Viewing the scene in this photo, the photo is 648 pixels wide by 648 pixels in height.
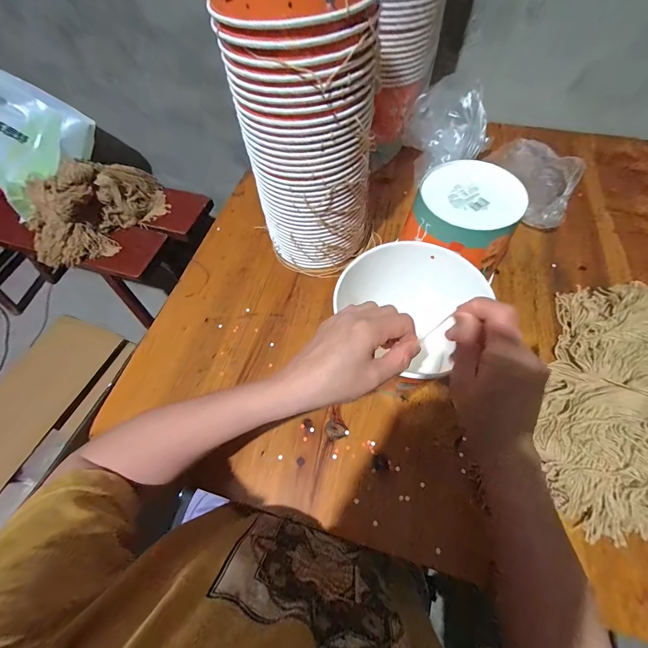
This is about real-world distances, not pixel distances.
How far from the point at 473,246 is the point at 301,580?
15.34 inches

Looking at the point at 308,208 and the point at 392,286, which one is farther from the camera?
the point at 308,208

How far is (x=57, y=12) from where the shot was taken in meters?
0.697

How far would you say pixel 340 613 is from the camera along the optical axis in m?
0.231

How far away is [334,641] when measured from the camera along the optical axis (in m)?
0.208

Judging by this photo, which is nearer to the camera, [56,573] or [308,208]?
[56,573]

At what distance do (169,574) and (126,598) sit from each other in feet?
0.103

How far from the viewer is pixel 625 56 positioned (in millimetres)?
535

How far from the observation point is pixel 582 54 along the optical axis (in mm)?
551

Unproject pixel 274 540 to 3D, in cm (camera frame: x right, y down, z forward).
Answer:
(-5.1, 22.0, 30.2)

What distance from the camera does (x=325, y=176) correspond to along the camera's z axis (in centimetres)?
35.8

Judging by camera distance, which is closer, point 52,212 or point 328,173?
point 328,173

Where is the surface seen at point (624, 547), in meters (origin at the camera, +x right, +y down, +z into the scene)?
(0.309, 0.230, 0.305)

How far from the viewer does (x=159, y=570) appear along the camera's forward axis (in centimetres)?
22.2

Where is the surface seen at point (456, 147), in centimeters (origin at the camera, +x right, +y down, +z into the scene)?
(22.1, -29.4, 49.5)

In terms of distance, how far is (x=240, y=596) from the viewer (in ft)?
0.696

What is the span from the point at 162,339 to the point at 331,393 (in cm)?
34.5

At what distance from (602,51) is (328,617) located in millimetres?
932

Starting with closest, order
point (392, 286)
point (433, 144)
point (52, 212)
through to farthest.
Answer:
point (392, 286) < point (433, 144) < point (52, 212)

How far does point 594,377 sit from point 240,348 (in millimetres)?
460

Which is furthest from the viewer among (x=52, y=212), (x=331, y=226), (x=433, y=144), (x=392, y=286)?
(x=52, y=212)

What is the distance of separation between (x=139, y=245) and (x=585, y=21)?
1.079 m

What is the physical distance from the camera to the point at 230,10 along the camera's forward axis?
0.250 m
